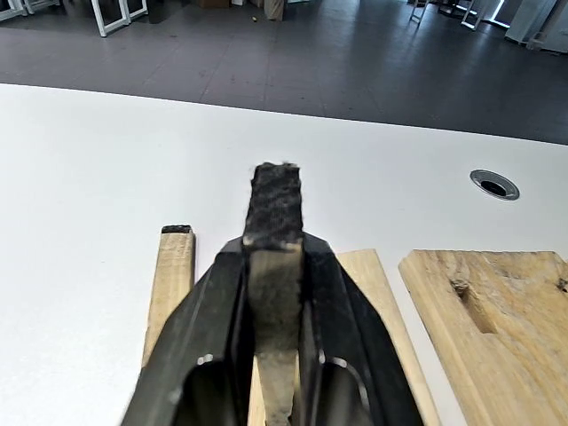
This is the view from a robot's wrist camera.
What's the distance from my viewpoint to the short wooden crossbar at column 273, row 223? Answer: 6.4 centimeters
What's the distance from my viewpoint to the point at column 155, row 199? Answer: 25.5 centimeters
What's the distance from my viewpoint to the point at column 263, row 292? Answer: 6.6 centimeters
